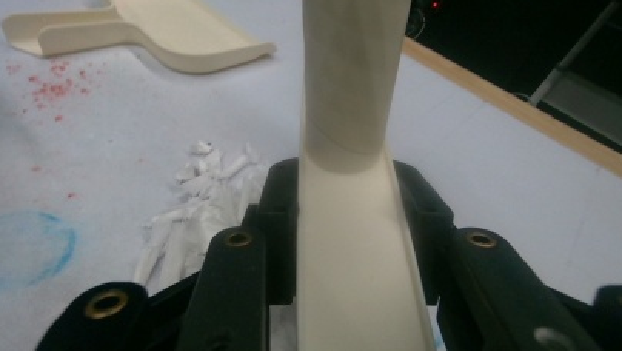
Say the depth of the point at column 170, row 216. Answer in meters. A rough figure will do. I'd say 0.18 m.
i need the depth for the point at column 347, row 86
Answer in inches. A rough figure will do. The camera is 3 in from the point at column 347, row 86.
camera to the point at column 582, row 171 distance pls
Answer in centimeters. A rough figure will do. About 30 cm.
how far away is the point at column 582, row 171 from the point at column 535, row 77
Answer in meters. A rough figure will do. Estimated: 1.37 m.
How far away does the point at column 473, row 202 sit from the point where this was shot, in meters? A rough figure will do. 0.24 m.
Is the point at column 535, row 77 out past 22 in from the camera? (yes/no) yes
